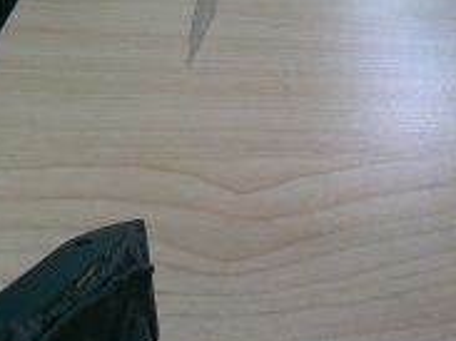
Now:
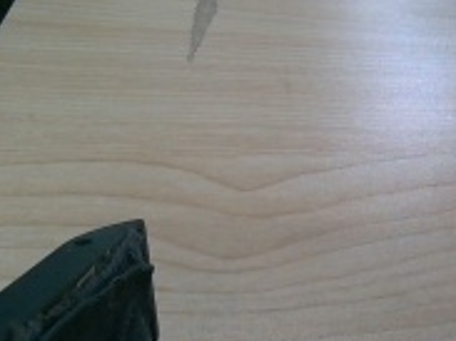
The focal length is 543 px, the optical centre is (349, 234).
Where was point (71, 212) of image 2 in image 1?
[70, 216]
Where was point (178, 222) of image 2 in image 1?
[177, 225]
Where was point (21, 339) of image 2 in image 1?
on the gripper
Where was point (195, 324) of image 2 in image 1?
[194, 327]
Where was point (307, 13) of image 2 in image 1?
[305, 17]
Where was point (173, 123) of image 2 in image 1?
[171, 127]
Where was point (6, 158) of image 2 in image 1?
[6, 162]
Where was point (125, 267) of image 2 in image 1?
on the gripper
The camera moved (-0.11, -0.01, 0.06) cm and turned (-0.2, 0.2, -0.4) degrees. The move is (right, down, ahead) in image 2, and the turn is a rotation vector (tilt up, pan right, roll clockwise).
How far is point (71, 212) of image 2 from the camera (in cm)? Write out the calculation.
Match in image 1: (70, 216)
Lens distortion: small
Without the rotation = (70, 216) rotated by (0.2, -0.2, 0.4) degrees = (68, 212)
Disparity in x = 68 − 71 = -3 px, too small to triangulate
Estimated depth ≈ 14.8 cm
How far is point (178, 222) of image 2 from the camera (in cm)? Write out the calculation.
Match in image 1: (177, 225)
Lens distortion: small
Without the rotation = (177, 225) rotated by (0.2, -0.2, 0.4) degrees = (175, 222)
Disparity in x = 175 − 178 = -3 px, too small to triangulate
Estimated depth ≈ 15.1 cm
